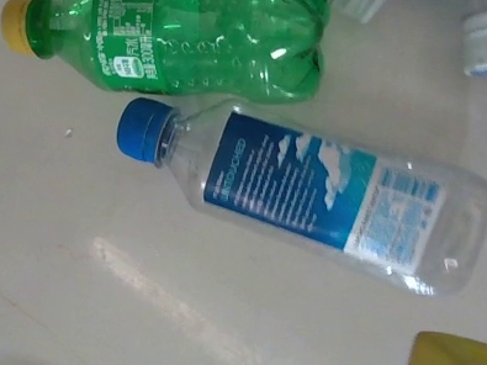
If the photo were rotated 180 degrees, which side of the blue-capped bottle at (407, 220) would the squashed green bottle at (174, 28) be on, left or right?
Right.
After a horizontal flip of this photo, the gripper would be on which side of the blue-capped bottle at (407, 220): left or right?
Right.
